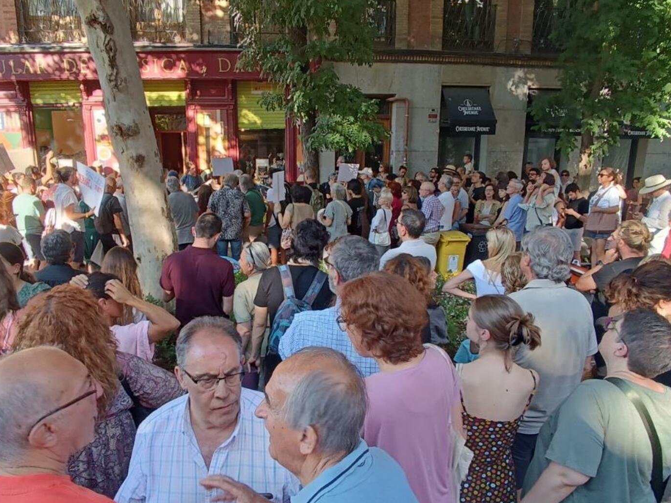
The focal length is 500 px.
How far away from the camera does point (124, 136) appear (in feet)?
14.3

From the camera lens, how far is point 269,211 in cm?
932

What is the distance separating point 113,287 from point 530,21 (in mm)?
16317

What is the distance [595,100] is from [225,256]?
10.1 metres

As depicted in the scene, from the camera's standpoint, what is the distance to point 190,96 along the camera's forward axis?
1390 centimetres

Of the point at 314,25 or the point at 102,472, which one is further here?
the point at 314,25

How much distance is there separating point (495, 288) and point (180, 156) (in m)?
12.8

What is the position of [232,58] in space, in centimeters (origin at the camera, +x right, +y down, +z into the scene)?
(-281, -525, 1350)

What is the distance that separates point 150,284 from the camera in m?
4.84

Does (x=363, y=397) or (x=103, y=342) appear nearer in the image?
(x=363, y=397)

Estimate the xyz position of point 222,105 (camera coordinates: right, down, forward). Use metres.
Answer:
(-3.24, -4.17, 14.09)

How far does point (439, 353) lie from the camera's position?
2304 mm

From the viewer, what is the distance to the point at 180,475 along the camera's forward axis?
6.29 feet

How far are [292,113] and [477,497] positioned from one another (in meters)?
8.29

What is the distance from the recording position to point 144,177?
452 centimetres

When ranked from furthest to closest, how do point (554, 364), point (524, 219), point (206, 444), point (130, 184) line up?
point (524, 219) → point (130, 184) → point (554, 364) → point (206, 444)

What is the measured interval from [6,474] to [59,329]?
2.55ft

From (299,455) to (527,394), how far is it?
139 centimetres

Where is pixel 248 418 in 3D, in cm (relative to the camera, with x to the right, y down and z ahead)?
(-35, 67, 200)

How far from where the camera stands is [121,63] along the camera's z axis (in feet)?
13.8

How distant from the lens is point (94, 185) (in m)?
4.87

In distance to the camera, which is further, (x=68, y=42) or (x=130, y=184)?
(x=68, y=42)

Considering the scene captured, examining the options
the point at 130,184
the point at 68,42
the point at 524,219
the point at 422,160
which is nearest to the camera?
the point at 130,184
